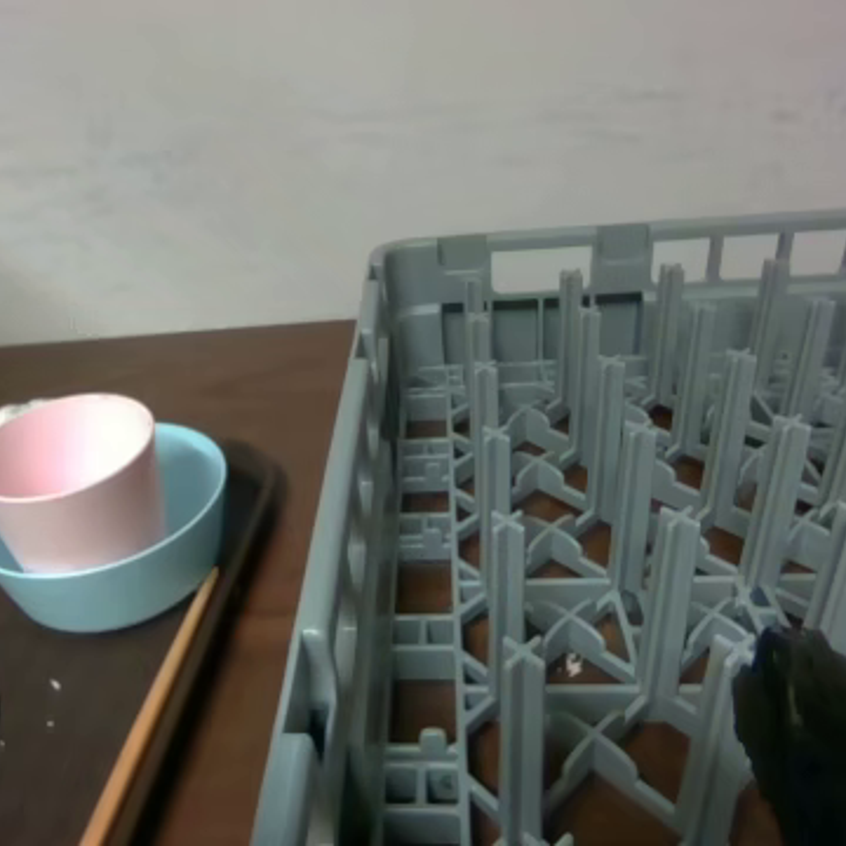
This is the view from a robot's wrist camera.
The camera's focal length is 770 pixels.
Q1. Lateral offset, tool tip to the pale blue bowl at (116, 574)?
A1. Left 3.8 inches

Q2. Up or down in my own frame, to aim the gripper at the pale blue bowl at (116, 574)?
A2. Down

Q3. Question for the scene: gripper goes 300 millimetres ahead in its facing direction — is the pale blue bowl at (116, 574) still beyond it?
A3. No

